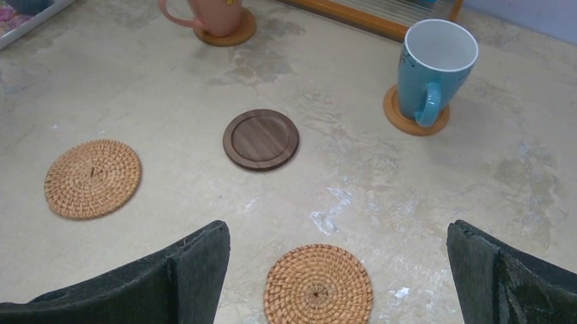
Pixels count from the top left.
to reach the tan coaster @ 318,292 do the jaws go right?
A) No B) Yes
A) No
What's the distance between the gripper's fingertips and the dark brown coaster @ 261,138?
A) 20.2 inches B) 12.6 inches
B) 12.6 inches
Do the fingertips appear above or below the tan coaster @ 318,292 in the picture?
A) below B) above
B) above
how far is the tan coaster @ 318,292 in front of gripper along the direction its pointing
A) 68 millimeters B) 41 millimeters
A) 68 millimeters
